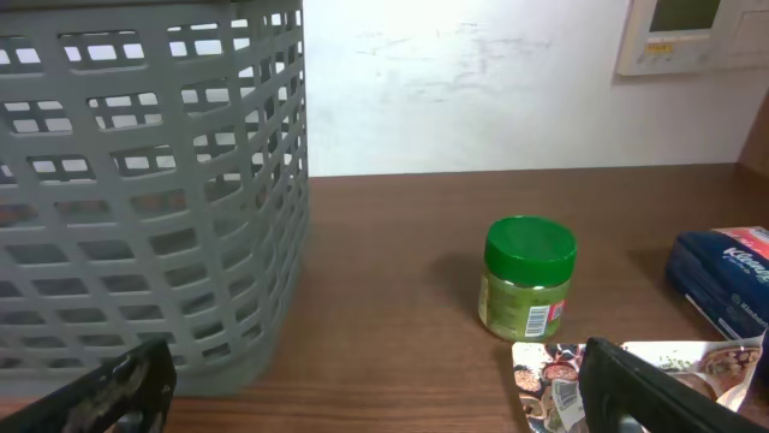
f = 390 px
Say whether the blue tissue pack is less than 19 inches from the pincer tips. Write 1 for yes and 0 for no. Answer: 1
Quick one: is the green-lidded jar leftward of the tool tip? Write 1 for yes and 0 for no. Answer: 0
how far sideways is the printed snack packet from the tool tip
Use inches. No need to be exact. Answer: 8 inches to the right
